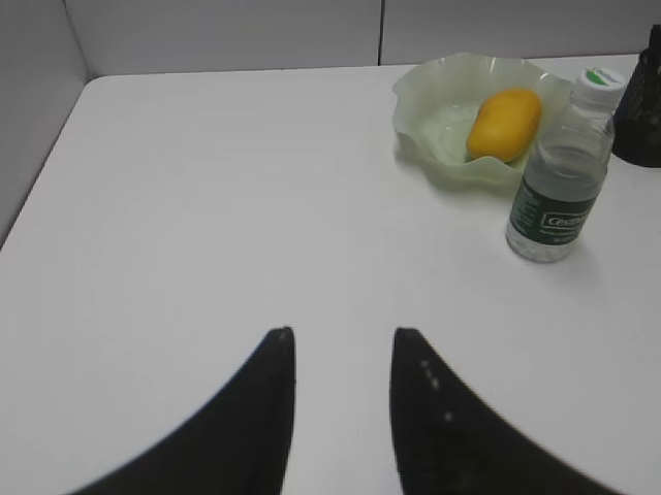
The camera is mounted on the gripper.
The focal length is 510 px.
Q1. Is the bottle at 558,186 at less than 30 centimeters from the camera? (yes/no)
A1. No.

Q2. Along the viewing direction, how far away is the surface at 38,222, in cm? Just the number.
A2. 49.9

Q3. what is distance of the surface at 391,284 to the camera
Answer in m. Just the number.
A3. 0.443

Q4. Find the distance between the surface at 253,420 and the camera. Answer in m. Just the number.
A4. 0.079

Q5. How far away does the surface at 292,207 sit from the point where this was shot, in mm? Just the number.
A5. 511

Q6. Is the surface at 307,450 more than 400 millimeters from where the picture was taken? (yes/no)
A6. No.

